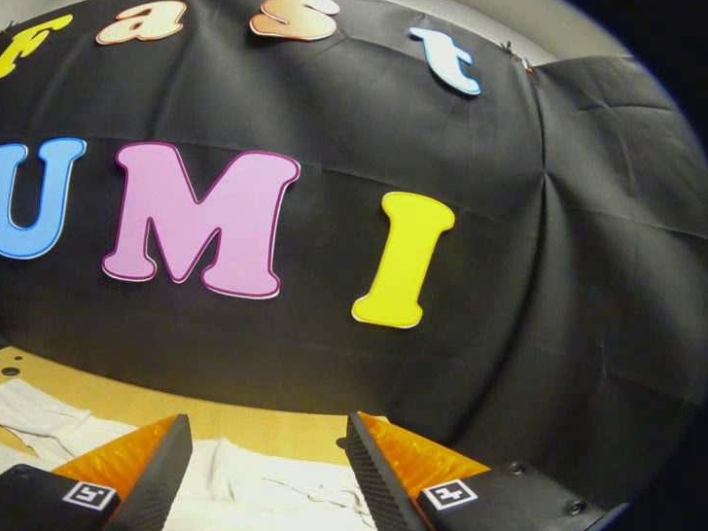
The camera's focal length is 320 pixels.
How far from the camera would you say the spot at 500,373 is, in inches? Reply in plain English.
The spot at 500,373 sits 27.9 inches from the camera.

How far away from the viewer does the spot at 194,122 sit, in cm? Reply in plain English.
From where the picture was taken, the spot at 194,122 is about 46.1 centimeters away.

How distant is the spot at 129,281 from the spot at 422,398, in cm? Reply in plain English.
Between the spot at 422,398 and the spot at 129,281, the distance is 75.2 centimeters.

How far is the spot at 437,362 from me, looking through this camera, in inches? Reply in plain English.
From where the picture was taken, the spot at 437,362 is about 28.4 inches away.

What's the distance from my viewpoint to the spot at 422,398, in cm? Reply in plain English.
In camera coordinates, the spot at 422,398 has a depth of 73.5 centimeters.

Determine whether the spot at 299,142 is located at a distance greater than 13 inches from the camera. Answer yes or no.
yes

